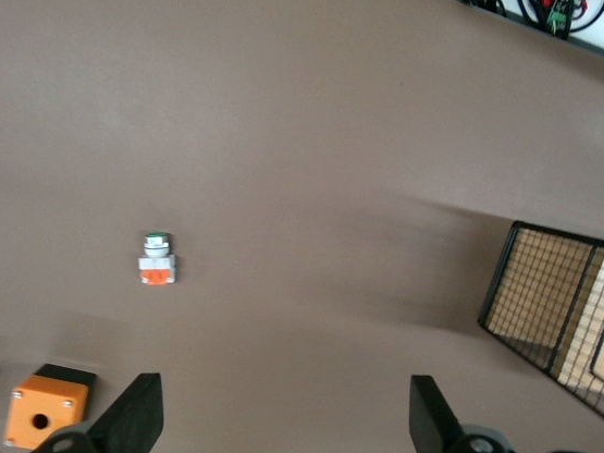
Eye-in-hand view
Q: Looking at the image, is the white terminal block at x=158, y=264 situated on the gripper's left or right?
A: Left
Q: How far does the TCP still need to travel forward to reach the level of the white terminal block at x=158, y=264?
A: ~359 millimeters
